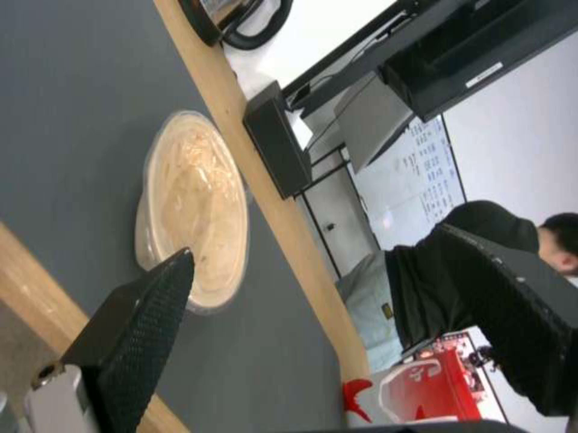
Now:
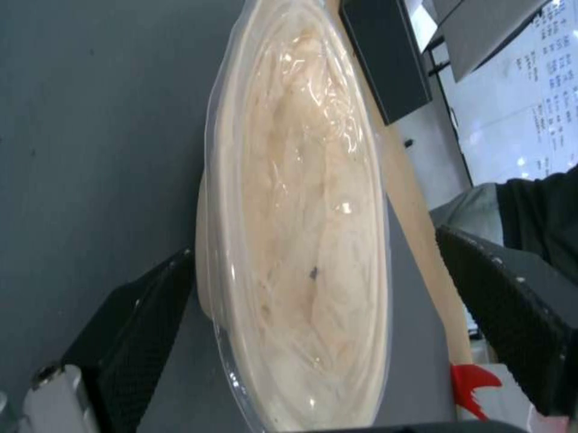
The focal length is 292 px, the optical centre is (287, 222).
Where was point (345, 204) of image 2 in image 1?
[223, 227]
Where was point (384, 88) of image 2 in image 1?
[278, 173]
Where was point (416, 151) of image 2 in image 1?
[337, 233]
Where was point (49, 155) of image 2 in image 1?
[75, 181]
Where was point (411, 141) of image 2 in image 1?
[332, 224]
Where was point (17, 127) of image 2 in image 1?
[65, 170]
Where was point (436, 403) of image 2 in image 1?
[320, 399]
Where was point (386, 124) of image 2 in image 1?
[282, 198]
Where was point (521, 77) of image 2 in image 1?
[408, 172]
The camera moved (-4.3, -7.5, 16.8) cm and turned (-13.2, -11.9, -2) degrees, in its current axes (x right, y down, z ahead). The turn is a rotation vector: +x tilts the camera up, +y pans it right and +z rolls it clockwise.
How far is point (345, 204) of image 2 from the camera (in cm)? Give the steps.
Same point in image 1: (223, 227)
Lens distortion: small
With the camera's turn undone = (223, 227) rotated by (13.2, 11.9, 2) degrees = (285, 158)
Parallax in x = 285 - 345 = -60 px
Pixels from centre = 285 - 287 = -2 px
Depth = (focal length * move right - pixels from centre * move ahead) / parallax = (292 * (-4.3) - (-2) * 16.8) / (-60) = (-1255.6 - (-33.6)) / (-60) = -1222 / (-60) = 20.4 cm
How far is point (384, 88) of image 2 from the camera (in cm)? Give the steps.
Same point in image 1: (278, 173)
Lens distortion: small, but non-square pixels can throw off triangulation
Depth ≈ 54.2 cm
